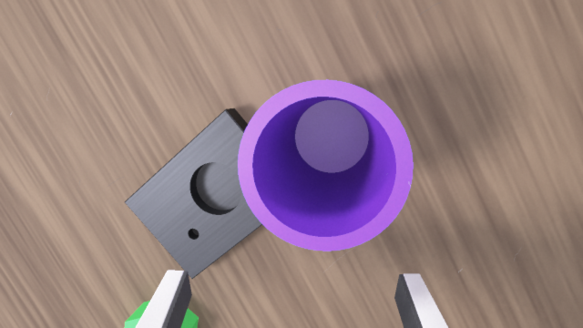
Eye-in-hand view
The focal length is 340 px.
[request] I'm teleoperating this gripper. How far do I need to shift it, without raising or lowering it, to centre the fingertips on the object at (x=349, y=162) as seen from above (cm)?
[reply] 4.7
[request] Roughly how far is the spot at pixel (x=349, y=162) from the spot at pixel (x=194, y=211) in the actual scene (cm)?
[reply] 7.5
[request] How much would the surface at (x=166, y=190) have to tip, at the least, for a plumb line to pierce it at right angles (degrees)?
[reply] 0
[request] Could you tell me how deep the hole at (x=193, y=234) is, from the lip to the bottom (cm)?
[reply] 0.5
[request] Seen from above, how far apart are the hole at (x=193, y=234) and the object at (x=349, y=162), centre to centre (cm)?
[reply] 7.8
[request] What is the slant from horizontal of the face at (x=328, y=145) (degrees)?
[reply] 0
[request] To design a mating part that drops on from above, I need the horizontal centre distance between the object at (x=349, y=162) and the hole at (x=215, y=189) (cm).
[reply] 5.6
